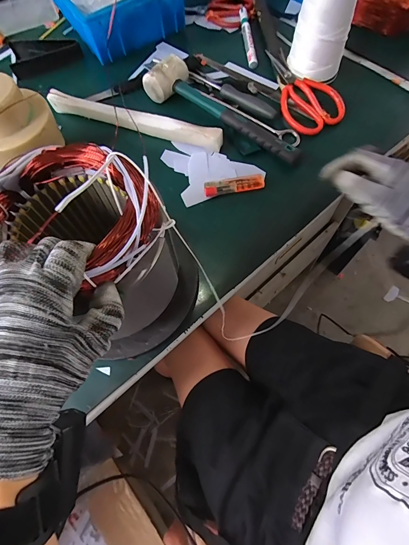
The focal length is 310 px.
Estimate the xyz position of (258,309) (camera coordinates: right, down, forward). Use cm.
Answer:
(10.7, 7.4, 60.7)

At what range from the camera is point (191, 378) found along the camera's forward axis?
559mm

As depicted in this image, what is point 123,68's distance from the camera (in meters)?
0.580

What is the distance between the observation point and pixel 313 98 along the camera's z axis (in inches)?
18.78

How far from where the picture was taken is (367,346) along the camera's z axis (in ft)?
1.891

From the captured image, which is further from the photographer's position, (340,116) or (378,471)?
(340,116)

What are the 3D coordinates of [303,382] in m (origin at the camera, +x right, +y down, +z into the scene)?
(0.150, 0.167, 0.461)

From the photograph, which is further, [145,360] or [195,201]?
[195,201]

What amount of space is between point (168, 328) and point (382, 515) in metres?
0.245

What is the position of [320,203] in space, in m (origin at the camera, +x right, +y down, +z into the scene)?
(0.165, -0.098, 0.435)

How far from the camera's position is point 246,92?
1.651 feet

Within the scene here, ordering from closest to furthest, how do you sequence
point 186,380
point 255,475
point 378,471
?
point 378,471
point 255,475
point 186,380

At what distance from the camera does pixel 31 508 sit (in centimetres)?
17.1

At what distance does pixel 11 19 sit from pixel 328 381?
942 mm

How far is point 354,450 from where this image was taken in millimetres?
311

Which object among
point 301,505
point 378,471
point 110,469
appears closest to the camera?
point 378,471

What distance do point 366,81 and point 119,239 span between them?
526 mm

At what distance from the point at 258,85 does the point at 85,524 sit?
1.028 m

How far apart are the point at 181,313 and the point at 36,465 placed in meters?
0.214

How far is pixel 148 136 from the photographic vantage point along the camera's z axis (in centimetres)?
48.7

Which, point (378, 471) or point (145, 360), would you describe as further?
point (145, 360)

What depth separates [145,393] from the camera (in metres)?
1.003

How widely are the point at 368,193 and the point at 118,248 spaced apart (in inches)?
10.67
